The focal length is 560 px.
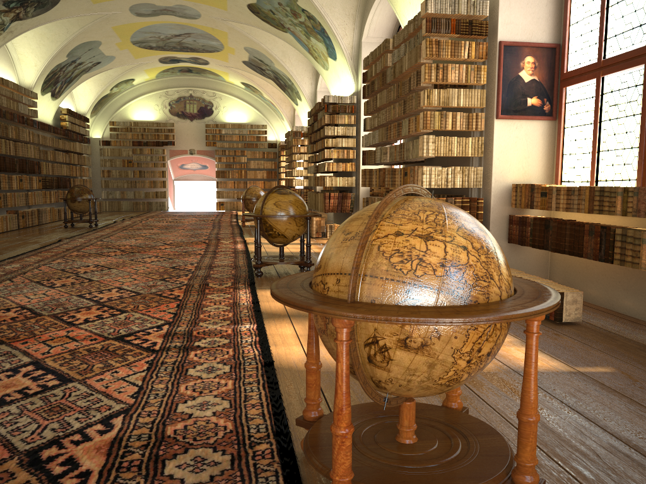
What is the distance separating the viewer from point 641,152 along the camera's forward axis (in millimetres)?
5934

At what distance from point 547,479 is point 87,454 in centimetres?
235

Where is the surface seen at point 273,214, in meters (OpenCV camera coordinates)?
(-0.77, -0.60, 8.70)

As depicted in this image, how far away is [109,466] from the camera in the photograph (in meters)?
2.80

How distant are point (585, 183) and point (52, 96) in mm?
22452

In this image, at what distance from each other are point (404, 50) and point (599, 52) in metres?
2.84

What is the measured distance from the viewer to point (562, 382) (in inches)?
162

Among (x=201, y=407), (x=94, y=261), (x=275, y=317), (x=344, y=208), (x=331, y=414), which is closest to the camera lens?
(x=331, y=414)

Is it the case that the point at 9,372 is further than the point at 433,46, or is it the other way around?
the point at 433,46

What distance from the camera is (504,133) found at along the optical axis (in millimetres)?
7493

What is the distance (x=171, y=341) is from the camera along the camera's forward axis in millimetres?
5070

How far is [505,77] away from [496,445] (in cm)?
600

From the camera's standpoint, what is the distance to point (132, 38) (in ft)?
74.1

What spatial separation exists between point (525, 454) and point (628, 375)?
2.50m

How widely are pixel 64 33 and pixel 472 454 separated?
21.7 m

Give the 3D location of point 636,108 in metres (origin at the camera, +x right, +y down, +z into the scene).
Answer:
(3.41, -1.57, 6.08)

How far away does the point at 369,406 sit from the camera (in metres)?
3.04

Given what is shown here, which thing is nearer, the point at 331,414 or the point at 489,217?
the point at 331,414

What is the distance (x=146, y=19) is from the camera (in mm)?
20408

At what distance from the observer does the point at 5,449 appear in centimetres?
298

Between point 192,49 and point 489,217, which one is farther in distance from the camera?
point 192,49

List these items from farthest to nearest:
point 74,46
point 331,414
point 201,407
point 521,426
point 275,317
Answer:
point 74,46, point 275,317, point 201,407, point 331,414, point 521,426

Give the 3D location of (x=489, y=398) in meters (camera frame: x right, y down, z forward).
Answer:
(1.13, 0.99, 3.80)
